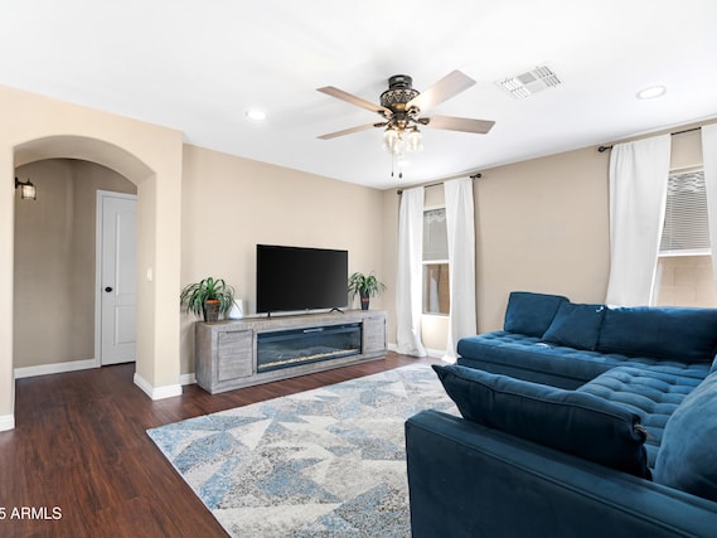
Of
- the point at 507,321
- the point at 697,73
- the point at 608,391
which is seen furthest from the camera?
the point at 507,321

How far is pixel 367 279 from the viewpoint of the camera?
19.1 ft

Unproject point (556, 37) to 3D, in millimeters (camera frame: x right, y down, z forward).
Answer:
(1157, -1352, 2215)

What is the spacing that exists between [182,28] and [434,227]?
4.19m

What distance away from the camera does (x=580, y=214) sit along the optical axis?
4.09m

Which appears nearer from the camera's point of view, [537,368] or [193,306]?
[537,368]

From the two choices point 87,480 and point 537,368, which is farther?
point 537,368

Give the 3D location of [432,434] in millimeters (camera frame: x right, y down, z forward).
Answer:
(242, 532, 1240)

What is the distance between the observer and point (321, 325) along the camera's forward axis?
4769 mm

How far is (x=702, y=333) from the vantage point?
2846 millimetres

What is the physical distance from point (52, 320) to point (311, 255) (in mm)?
3138

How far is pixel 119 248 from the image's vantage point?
5163 mm

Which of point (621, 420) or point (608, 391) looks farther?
point (608, 391)

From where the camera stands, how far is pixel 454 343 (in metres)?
5.19

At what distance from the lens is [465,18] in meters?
2.07

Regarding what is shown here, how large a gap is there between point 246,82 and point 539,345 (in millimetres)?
3306

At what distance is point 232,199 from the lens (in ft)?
15.2

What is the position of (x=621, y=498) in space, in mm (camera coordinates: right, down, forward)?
(577, 501, 824)

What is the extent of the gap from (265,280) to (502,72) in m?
3.19

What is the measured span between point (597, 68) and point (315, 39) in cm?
187

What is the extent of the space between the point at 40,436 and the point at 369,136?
142 inches

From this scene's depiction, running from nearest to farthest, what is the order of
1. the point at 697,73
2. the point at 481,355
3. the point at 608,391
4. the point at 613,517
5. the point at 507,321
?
the point at 613,517, the point at 608,391, the point at 697,73, the point at 481,355, the point at 507,321

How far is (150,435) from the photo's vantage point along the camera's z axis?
2883 mm
